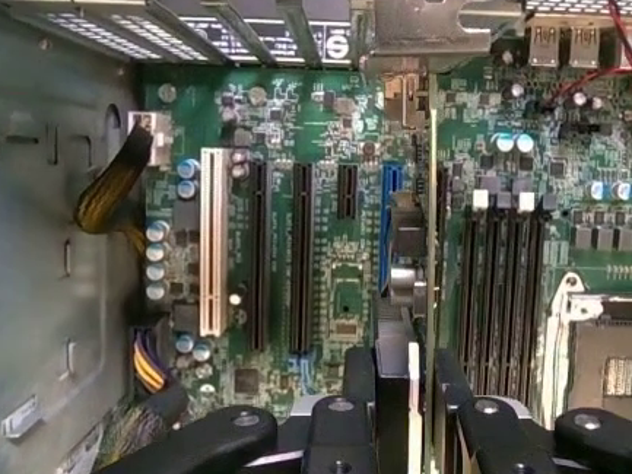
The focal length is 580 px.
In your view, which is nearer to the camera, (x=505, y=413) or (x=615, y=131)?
(x=505, y=413)

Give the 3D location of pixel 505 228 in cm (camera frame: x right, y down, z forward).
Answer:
(8.9, -0.4, 26.4)

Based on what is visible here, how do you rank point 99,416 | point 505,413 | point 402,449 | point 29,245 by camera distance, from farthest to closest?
point 99,416, point 29,245, point 402,449, point 505,413

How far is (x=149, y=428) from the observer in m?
0.21

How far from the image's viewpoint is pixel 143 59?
25.7 cm

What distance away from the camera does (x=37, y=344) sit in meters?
0.21

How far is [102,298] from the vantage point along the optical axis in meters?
0.26

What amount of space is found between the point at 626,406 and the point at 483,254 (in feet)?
0.34

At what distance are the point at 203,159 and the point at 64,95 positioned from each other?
6.4 centimetres

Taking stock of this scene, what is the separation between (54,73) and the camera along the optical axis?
20.5 centimetres

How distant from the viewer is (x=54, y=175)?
0.695 ft

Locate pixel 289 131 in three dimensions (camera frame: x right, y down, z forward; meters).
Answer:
(-0.012, -0.049, 0.268)

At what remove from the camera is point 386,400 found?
0.431 feet

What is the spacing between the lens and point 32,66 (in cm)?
19.1

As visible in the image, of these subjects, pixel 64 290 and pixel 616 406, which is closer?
pixel 64 290

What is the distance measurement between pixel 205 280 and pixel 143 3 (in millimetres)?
136

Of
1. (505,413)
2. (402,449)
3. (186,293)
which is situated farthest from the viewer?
(186,293)

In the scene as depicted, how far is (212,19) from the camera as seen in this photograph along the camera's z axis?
0.18 m

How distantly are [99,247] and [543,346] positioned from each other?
20.7 centimetres

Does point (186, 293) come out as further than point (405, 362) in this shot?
Yes

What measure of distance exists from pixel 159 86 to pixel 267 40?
82mm

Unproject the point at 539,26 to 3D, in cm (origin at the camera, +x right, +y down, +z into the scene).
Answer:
(9.5, -9.0, 23.4)

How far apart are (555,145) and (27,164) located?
21.8 cm
